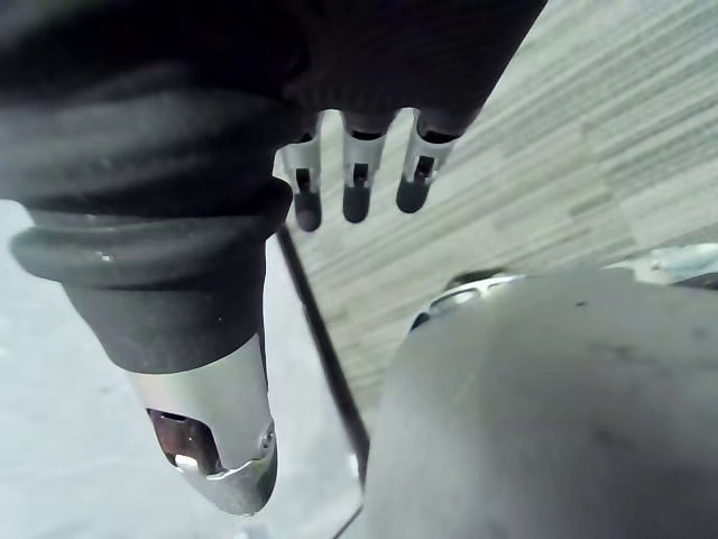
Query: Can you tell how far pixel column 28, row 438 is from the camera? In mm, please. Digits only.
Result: 313
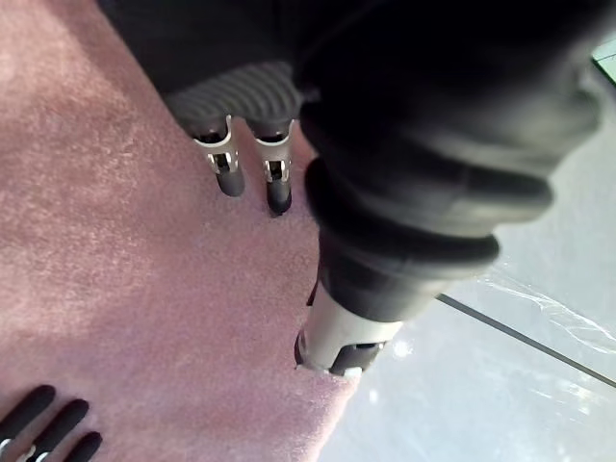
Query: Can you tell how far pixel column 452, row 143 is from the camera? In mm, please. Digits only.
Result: 44
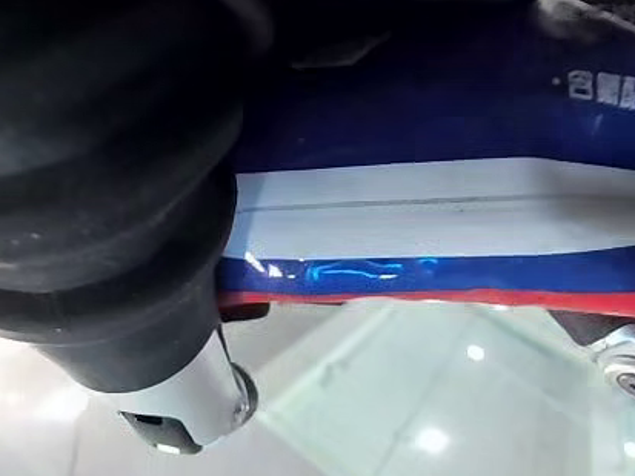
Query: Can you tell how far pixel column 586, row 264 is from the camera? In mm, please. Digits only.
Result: 81
